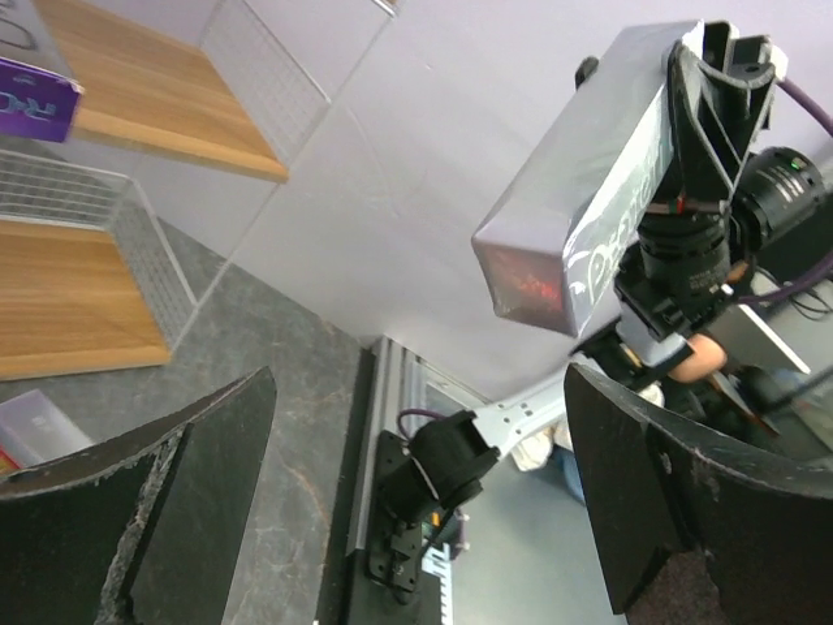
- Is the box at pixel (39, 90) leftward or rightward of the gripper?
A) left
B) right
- A
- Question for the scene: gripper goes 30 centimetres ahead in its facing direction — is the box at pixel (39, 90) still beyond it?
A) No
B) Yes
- A
